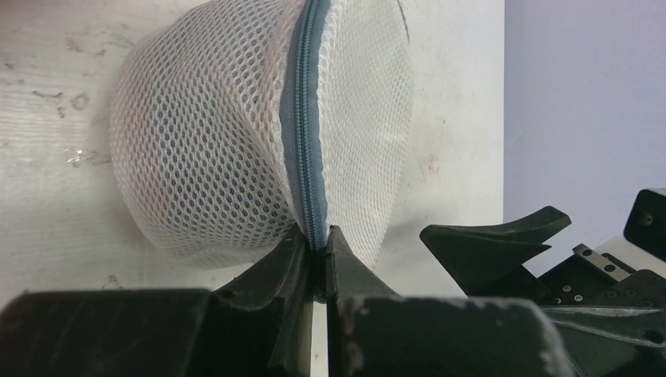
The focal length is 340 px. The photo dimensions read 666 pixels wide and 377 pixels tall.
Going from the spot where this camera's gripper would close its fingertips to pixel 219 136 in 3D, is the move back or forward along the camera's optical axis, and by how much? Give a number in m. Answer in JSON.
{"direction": "back", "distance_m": 0.023}

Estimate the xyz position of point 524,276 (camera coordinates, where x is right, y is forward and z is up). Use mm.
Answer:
(148, 258, -64)

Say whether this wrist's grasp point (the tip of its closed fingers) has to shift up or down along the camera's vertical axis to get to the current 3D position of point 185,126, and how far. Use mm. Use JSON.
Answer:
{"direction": "up", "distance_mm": 43}

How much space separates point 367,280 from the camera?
8.4 cm

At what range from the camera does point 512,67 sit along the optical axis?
65.2 cm

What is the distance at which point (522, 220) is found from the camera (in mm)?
273

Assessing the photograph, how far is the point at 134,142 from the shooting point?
0.476 ft

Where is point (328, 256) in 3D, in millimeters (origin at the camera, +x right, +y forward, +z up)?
(-1, 106, -20)

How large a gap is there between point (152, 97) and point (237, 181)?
0.171 ft

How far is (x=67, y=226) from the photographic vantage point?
0.629ft

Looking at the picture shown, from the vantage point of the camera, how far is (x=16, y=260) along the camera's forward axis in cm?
17.8

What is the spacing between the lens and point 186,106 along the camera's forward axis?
0.427 feet

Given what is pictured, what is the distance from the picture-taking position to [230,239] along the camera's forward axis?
148 millimetres

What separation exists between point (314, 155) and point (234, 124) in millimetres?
34

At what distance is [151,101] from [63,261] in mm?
122

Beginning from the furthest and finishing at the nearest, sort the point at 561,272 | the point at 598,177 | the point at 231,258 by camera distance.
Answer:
the point at 598,177 → the point at 561,272 → the point at 231,258

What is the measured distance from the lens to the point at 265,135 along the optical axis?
112mm

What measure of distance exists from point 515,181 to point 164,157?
0.68 m

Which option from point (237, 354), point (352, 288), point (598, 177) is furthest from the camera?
point (598, 177)

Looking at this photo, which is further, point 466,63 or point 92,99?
point 466,63

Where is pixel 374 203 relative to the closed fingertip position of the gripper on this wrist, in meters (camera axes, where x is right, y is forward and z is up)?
(0.031, 0.054, 0.011)

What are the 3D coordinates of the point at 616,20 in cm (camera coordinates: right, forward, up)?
(46.1, 54.2, 27.9)

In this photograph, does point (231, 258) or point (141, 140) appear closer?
point (141, 140)

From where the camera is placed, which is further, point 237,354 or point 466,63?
point 466,63

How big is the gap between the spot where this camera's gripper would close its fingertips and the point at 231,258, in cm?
4.7

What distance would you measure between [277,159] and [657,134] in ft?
2.17

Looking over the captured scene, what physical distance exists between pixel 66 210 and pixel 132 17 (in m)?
0.12
